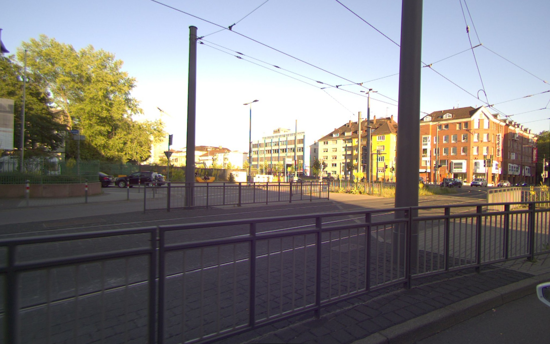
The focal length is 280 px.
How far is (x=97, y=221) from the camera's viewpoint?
23.9 ft

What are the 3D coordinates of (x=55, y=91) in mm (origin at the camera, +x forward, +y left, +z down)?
(46987, 36995, -13178)

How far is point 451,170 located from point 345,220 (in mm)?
82170

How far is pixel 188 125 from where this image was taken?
10232mm

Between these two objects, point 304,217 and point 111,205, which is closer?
point 304,217

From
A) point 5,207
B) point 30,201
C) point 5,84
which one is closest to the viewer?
point 5,207

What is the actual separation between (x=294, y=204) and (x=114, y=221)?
22.2ft

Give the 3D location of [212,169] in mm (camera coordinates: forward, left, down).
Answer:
(49257, 11330, -704)

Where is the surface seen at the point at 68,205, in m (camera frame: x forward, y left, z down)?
(11.07, 8.16, 1.17)

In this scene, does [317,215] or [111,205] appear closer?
[317,215]

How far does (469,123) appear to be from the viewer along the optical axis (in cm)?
7384

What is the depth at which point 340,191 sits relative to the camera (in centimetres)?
1957

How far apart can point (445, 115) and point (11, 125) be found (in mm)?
91534

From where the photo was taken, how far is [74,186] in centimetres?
1432

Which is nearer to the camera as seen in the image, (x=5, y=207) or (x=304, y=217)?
(x=304, y=217)

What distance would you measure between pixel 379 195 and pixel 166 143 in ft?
45.5

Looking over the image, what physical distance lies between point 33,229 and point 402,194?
25.2 ft

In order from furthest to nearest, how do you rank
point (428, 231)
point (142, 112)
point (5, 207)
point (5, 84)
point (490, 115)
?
point (490, 115) → point (142, 112) → point (5, 84) → point (5, 207) → point (428, 231)

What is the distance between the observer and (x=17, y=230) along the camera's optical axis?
6154 mm

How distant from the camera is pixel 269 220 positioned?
7927mm

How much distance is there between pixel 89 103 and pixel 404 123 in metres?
51.9

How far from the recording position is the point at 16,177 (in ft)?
43.1

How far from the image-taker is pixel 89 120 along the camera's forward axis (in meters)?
46.0
